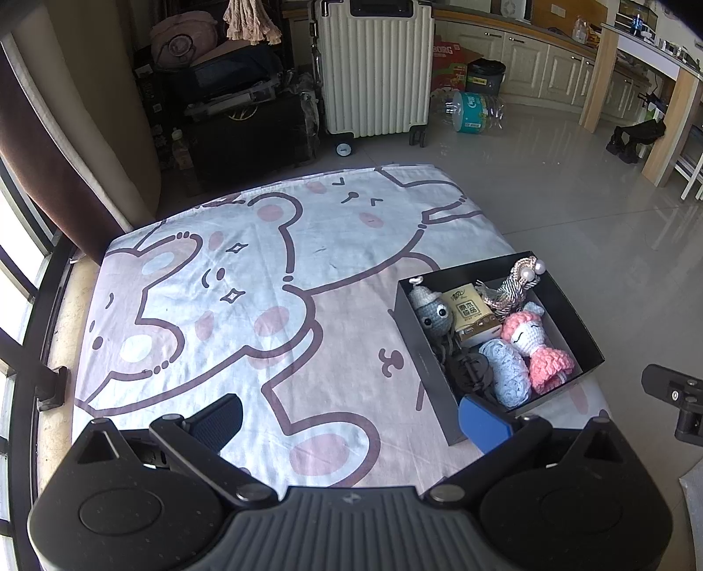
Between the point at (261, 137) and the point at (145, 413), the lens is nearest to the point at (145, 413).
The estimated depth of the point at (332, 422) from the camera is 33.5 centimetres.
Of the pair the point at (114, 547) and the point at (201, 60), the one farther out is the point at (201, 60).
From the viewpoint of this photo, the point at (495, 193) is 85.2 centimetres away.
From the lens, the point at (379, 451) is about 31.7 centimetres away.
